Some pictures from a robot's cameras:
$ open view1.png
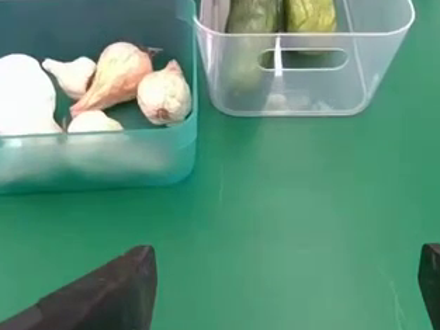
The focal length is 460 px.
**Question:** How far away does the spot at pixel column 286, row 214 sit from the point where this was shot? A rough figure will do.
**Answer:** Roughly 303 millimetres.

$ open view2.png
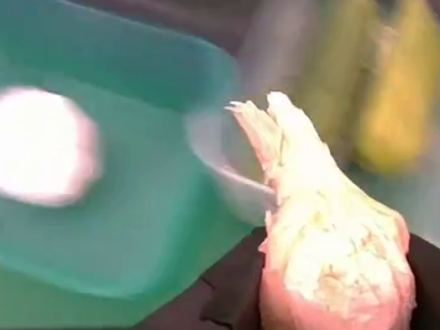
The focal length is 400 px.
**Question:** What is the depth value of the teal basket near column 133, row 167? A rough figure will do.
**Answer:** Roughly 248 millimetres.

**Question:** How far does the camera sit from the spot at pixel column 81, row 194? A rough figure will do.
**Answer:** Roughly 241 millimetres.

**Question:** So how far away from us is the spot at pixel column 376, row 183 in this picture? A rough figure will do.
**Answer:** Roughly 240 millimetres.

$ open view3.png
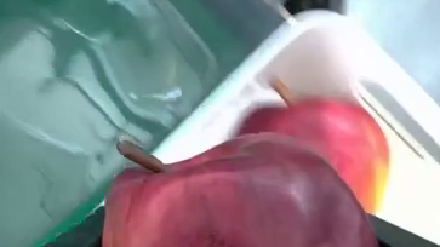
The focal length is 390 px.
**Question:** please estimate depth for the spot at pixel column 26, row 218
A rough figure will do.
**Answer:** Roughly 208 millimetres.

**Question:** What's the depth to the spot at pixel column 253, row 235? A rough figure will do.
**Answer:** Roughly 72 millimetres.

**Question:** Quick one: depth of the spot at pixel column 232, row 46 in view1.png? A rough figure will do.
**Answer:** Roughly 294 millimetres.

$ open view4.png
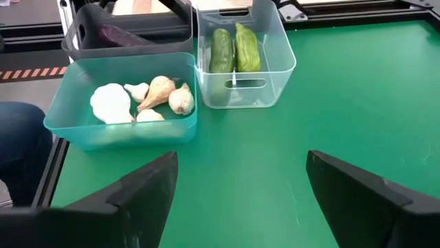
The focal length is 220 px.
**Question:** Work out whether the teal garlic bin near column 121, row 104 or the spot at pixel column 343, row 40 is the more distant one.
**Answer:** The spot at pixel column 343, row 40.

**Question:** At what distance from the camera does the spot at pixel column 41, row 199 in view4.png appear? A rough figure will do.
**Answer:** Roughly 289 millimetres.

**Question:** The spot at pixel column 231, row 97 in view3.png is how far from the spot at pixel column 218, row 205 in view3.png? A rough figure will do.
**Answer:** Roughly 97 millimetres.

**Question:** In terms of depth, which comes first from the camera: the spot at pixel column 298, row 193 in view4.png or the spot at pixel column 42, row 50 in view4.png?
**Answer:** The spot at pixel column 298, row 193 in view4.png.

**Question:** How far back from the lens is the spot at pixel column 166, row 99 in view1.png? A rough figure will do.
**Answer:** Roughly 325 millimetres.

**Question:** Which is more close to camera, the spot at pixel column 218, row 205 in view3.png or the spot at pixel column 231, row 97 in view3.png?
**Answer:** The spot at pixel column 218, row 205 in view3.png.

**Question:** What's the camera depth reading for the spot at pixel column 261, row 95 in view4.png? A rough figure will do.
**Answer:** Roughly 339 millimetres.

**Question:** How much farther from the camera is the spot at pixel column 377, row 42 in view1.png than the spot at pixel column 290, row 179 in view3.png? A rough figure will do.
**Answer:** 210 millimetres.

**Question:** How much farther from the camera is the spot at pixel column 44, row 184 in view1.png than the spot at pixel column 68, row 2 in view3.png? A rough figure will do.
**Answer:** 72 millimetres.

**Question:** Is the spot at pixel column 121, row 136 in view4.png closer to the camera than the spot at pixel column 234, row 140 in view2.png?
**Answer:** Nope.

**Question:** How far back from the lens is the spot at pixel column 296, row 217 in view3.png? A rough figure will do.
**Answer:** Roughly 75 millimetres.

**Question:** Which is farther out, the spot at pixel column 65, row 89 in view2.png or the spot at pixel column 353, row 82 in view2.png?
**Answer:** The spot at pixel column 65, row 89 in view2.png.

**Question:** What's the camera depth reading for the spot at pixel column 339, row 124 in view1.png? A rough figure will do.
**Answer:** Roughly 348 millimetres.

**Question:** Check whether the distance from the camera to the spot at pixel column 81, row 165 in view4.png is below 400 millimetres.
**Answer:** Yep.

